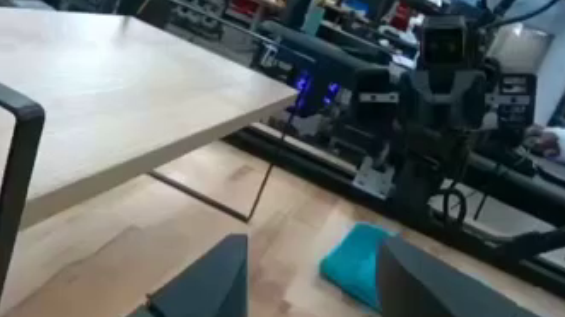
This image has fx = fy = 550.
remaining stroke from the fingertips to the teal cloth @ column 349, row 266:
35.6 centimeters
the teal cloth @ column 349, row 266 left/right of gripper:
right
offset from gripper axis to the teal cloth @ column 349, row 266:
right 6.8 centimeters; down 21.2 centimeters
